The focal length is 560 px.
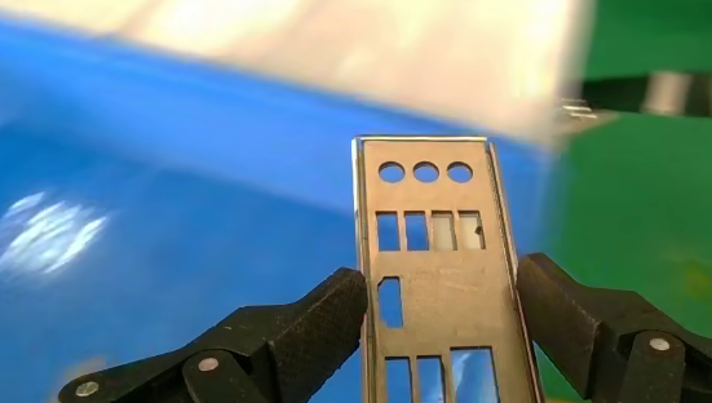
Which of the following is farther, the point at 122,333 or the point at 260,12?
the point at 260,12

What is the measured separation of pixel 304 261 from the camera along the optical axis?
305mm

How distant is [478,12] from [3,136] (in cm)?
35.5

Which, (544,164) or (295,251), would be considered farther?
(295,251)

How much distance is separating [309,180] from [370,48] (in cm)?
15.9

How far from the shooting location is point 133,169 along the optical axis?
0.35m

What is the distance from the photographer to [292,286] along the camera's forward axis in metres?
0.29

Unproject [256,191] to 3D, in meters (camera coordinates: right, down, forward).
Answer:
(-0.057, -0.005, 0.337)

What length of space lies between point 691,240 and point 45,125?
62.8 centimetres

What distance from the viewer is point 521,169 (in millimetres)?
264

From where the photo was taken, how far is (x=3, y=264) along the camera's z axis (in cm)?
31.0

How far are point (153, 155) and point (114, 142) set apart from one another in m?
0.03

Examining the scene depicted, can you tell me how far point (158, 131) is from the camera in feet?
1.10

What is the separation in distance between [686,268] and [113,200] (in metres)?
0.57

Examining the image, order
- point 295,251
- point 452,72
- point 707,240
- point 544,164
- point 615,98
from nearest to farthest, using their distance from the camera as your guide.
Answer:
point 544,164
point 295,251
point 452,72
point 707,240
point 615,98

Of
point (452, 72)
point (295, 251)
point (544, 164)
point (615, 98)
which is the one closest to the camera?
point (544, 164)

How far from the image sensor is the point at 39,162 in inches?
13.85

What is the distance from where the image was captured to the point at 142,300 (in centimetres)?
29.4

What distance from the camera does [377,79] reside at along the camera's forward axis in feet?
1.35

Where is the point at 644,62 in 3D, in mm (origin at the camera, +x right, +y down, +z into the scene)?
(640, -309, 1218)

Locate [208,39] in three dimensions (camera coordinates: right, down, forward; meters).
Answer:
(-0.109, -0.120, 0.444)

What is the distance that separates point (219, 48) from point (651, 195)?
52.8cm

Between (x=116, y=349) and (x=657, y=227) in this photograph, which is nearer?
(x=116, y=349)
